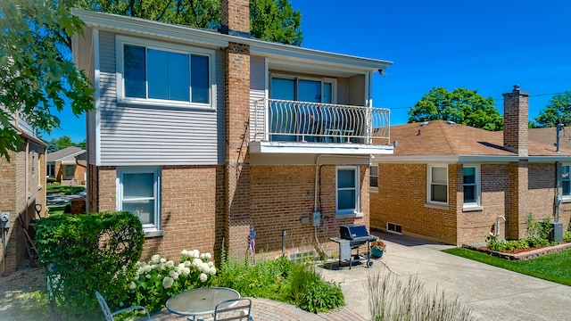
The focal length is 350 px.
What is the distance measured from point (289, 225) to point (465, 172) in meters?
7.68

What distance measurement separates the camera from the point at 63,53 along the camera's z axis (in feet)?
68.1

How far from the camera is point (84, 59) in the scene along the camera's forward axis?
1066 cm

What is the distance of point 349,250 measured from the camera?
9.98 m

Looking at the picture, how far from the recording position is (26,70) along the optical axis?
4980 mm

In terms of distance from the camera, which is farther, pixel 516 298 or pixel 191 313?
pixel 516 298

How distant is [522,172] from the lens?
47.6 feet

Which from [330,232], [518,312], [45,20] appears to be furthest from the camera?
[330,232]

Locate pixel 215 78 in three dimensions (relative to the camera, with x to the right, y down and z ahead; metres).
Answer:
(-1.87, -2.18, 9.27)

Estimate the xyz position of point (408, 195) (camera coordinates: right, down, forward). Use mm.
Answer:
(5273, 1515, 14961)

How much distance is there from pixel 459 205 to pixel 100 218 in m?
12.0

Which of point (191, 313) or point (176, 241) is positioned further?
point (176, 241)

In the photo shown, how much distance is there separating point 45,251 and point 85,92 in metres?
2.68

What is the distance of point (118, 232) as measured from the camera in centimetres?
649

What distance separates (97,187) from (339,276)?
647cm

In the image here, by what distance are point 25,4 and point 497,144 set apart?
56.3 ft

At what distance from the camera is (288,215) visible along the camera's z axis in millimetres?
10414

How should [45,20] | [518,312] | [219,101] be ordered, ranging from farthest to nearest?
1. [219,101]
2. [518,312]
3. [45,20]

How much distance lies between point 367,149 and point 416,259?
4103 millimetres

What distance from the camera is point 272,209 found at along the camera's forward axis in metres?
10.2

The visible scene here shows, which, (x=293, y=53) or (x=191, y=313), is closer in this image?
(x=191, y=313)

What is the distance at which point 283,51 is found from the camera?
386 inches

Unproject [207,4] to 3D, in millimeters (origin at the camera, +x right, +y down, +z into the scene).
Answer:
(-4626, -9226, 20625)
